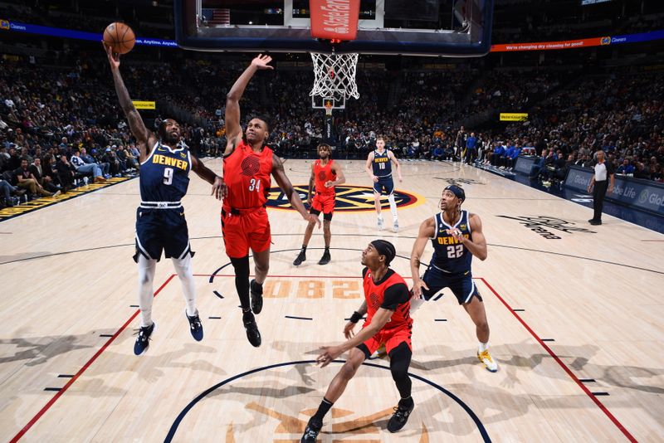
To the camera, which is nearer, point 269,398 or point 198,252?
point 269,398

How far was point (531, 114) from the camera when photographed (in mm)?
31000

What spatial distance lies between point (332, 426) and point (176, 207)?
221cm

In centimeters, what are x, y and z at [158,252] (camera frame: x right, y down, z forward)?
(-150, 27, 425)

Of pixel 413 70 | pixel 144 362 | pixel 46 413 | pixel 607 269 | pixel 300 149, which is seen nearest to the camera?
pixel 46 413

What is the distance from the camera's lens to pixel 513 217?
11602 millimetres

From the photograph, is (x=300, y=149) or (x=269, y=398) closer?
(x=269, y=398)

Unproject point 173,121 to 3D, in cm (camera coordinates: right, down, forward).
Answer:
(-137, -86, 422)

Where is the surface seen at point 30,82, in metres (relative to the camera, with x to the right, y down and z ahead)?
(-14.97, -6.90, 24.28)

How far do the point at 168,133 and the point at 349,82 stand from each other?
10536mm

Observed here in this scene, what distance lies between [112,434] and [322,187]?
4885 mm

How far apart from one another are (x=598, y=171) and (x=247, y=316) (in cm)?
910

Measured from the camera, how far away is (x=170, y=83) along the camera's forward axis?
33219 mm

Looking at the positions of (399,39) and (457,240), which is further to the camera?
(399,39)

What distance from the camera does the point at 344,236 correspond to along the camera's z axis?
31.4 feet

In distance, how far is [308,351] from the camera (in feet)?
16.2

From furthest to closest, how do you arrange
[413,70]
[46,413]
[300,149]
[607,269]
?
[413,70] > [300,149] > [607,269] > [46,413]

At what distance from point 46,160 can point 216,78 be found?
78.7 feet

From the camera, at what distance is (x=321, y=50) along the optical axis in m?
8.56

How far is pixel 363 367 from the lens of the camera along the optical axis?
4.62 m

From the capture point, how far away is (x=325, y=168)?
25.5 ft

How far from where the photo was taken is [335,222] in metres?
10.8

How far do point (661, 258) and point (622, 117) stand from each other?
60.7ft
